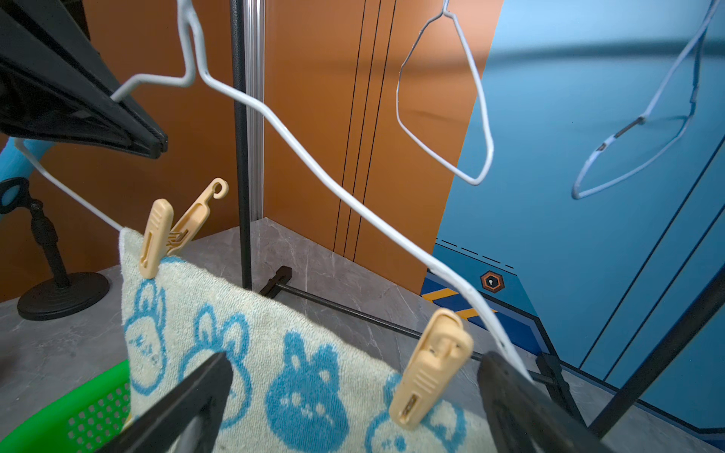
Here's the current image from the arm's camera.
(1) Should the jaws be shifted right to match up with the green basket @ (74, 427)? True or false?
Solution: false
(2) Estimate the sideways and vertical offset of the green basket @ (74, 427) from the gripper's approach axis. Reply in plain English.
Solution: It's 0.28 m left and 0.20 m down in the gripper's frame.
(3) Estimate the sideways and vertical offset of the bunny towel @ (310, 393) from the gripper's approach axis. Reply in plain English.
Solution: The in-plane displacement from the gripper axis to the bunny towel @ (310, 393) amounts to 0.02 m left and 0.05 m down.
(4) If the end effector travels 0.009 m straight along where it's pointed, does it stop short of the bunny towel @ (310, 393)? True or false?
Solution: true
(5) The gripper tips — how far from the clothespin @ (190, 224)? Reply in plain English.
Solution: Approximately 0.15 m.
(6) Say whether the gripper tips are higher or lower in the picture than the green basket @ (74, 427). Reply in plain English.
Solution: In the picture, the gripper tips appear higher than the green basket @ (74, 427).
